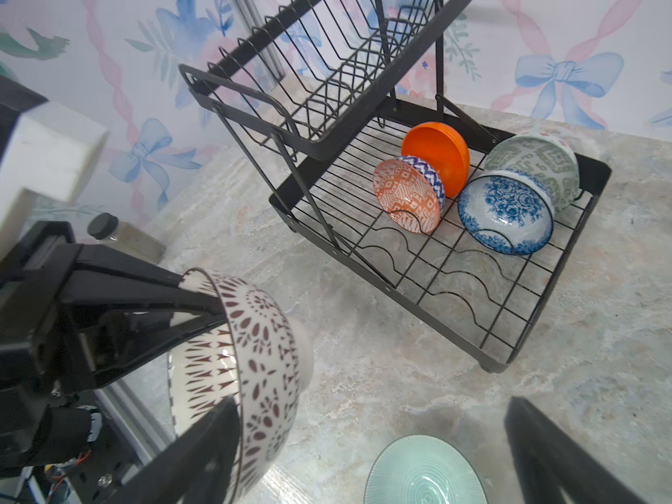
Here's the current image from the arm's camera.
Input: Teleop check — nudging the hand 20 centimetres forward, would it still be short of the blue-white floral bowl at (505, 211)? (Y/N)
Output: Y
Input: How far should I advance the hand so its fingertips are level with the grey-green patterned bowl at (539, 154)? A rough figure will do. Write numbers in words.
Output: Thirty centimetres
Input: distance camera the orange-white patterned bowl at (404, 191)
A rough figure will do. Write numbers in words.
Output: Forty-five centimetres
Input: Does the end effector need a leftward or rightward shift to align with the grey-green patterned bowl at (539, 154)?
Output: Right
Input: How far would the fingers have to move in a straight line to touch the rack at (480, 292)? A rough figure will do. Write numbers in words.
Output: Thirty-three centimetres
